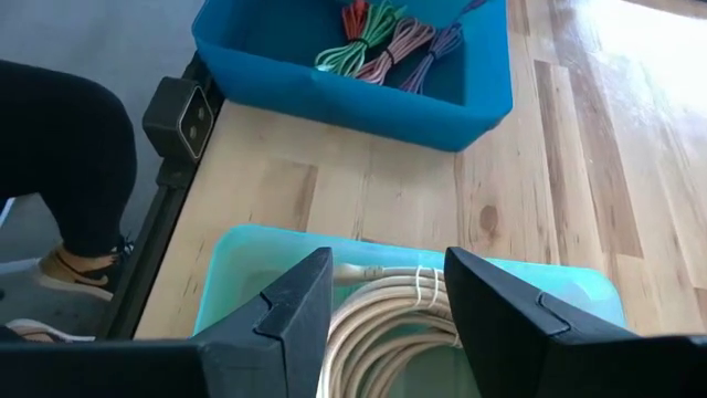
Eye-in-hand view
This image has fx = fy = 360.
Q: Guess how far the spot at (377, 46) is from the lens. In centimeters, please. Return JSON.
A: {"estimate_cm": 36.9}
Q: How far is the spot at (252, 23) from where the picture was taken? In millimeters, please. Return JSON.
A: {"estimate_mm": 364}
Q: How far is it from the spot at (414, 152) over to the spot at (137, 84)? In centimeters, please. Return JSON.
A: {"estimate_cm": 124.7}
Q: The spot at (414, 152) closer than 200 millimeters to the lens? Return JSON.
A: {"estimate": false}
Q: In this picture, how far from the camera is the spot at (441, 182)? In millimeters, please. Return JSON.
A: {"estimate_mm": 326}
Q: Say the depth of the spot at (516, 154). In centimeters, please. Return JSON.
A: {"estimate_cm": 35.7}
